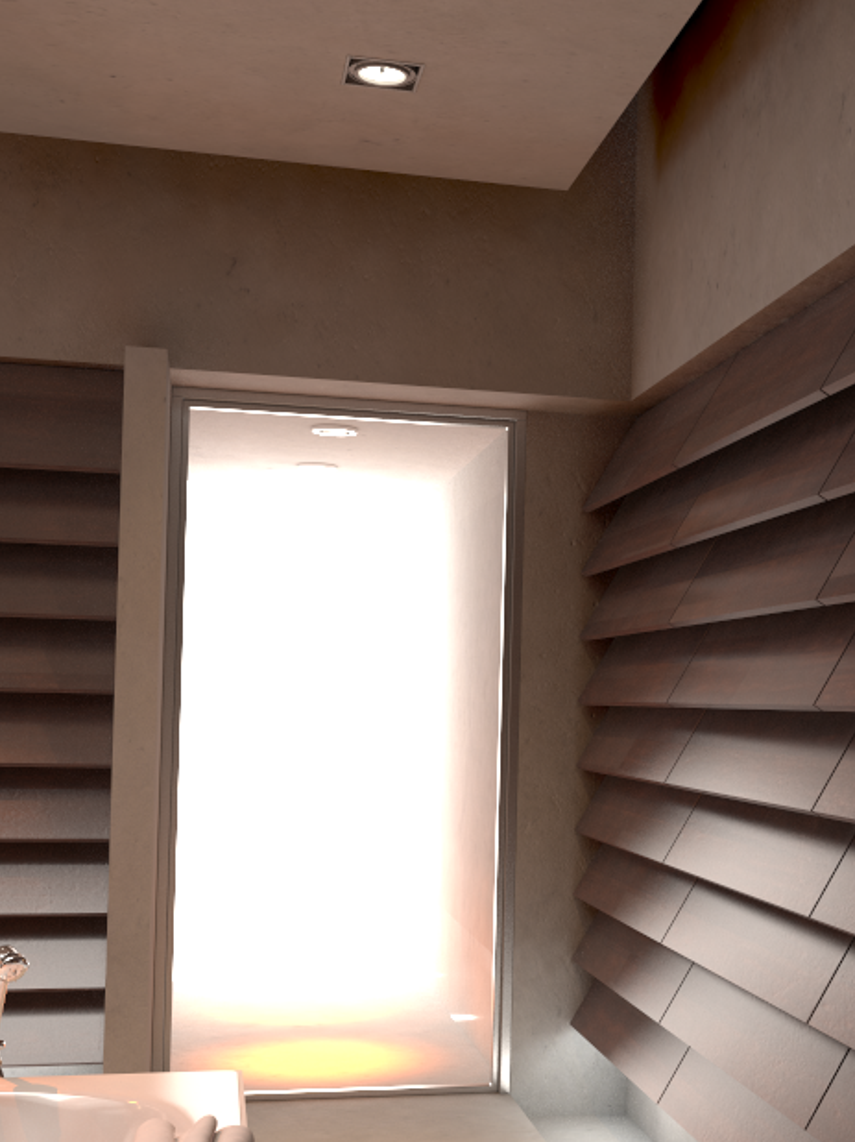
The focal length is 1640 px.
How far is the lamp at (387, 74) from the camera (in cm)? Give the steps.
Edge pixels: (345, 70), (418, 78)
Actual size ≈ 16.1 cm
Size in the image = √((418 − 345)² + (78 − 70)²) = 73 px
Depth = focal length × actual size ÷ size in the image = 1640 × 16.1 ÷ 73 = 361.7 cm
